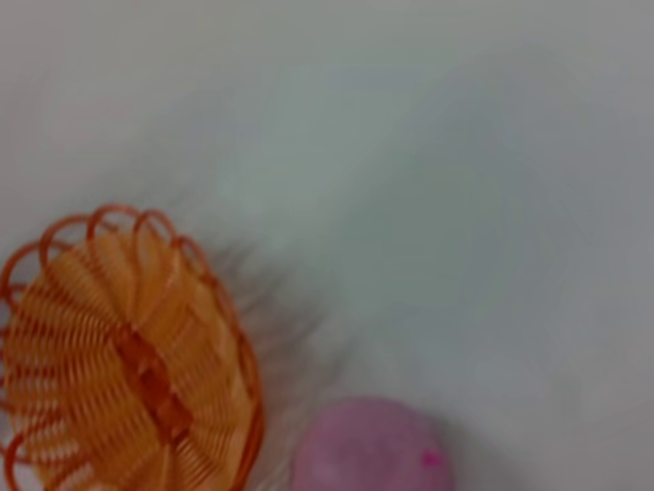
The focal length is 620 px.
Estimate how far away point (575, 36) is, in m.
0.34
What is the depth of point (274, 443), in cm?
28.2
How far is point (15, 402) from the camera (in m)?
0.29
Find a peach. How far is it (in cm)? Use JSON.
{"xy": [374, 451], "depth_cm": 23.1}
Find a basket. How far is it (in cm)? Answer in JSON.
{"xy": [123, 373], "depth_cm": 30.7}
